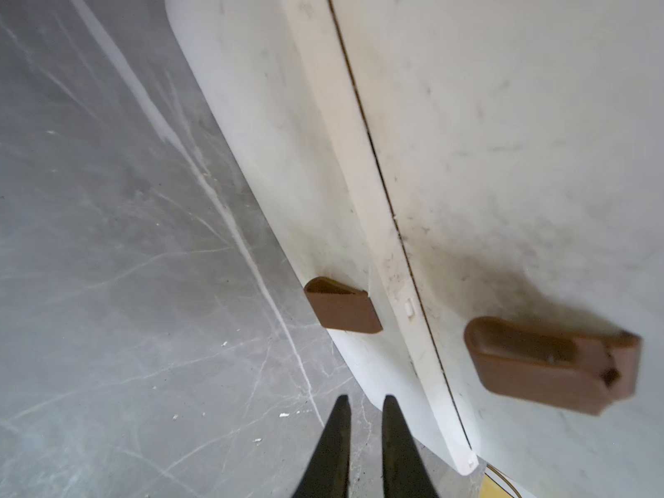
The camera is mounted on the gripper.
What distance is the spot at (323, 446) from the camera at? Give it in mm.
Approximately 72 mm.
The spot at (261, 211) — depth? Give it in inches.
Approximately 5.8 in.
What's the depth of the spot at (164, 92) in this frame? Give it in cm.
Approximately 11.7 cm.
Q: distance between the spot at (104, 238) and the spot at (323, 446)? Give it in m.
Approximately 0.105 m.
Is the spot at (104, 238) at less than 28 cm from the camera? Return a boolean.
True
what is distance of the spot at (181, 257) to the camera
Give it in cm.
Approximately 13.0 cm.
